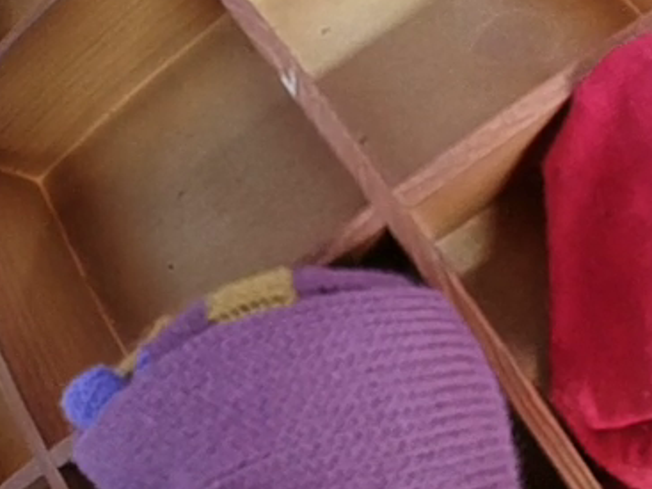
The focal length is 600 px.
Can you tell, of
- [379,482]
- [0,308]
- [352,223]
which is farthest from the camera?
[0,308]

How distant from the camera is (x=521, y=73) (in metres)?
0.135

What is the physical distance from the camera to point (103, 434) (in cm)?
6.7

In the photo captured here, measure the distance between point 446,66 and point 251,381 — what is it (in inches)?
4.06

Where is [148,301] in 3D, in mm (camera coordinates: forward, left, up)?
(153, 47, -15)

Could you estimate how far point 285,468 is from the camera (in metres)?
0.061

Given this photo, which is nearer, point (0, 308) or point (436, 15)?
point (0, 308)

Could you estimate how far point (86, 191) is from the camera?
0.535ft

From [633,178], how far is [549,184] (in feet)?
0.061

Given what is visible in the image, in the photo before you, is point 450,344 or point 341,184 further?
point 341,184

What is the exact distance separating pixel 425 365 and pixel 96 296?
119mm

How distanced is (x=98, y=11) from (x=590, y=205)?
0.379 feet

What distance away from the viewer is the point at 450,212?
0.111 meters

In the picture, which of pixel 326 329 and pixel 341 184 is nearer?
pixel 326 329

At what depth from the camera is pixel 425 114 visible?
0.140m

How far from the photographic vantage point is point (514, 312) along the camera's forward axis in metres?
0.126

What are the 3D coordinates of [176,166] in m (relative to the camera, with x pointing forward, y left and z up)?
(0.156, 0.040, 0.021)

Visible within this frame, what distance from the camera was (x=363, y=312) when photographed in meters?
0.066

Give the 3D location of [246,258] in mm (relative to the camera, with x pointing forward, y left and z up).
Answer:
(147, 20, -3)

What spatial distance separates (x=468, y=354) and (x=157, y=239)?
0.107 m

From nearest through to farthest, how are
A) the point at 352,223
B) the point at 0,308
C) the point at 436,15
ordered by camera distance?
1. the point at 352,223
2. the point at 0,308
3. the point at 436,15

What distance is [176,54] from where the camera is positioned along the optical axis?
0.159m
